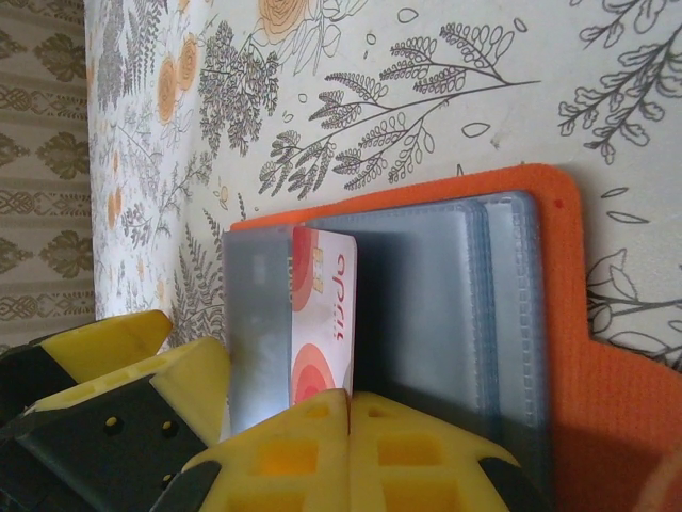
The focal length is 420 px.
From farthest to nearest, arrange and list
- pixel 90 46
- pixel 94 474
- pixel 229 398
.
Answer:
pixel 90 46
pixel 229 398
pixel 94 474

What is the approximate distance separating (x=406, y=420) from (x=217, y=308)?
146 mm

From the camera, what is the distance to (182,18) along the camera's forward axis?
23.3cm

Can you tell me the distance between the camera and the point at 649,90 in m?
0.06

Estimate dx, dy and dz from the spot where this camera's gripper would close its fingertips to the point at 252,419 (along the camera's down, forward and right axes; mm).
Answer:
(26, 62, -36)

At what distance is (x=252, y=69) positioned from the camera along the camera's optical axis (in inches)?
6.56

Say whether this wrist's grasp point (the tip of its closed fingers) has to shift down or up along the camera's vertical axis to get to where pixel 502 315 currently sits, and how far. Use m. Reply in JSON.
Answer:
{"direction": "up", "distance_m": 0.025}

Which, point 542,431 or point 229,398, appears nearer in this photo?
point 542,431

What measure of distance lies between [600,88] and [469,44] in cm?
3.0

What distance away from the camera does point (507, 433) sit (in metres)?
0.07

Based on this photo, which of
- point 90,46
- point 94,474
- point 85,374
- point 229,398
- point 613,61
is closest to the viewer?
point 613,61

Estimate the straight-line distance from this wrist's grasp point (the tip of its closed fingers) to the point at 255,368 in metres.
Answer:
0.07

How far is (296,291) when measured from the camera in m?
0.12

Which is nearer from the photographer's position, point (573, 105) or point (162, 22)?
point (573, 105)

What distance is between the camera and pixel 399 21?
0.338 ft

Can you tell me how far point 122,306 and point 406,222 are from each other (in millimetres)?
383

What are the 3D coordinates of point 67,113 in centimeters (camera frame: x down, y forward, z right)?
(-20.5, 59.5, -40.0)

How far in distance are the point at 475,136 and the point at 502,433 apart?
0.192 ft

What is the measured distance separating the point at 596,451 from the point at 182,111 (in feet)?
0.80

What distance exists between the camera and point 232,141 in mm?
183

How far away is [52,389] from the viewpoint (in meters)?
0.22

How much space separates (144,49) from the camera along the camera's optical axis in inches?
11.86

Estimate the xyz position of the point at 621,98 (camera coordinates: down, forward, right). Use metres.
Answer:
(-0.025, 0.066, 0.044)

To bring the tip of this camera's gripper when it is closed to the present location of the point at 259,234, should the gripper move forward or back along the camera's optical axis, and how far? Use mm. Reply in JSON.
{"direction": "forward", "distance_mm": 53}

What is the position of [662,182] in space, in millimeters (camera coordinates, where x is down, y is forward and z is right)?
(-11, 62, 48)

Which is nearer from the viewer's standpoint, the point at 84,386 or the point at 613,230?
the point at 613,230

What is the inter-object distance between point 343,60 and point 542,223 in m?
0.08
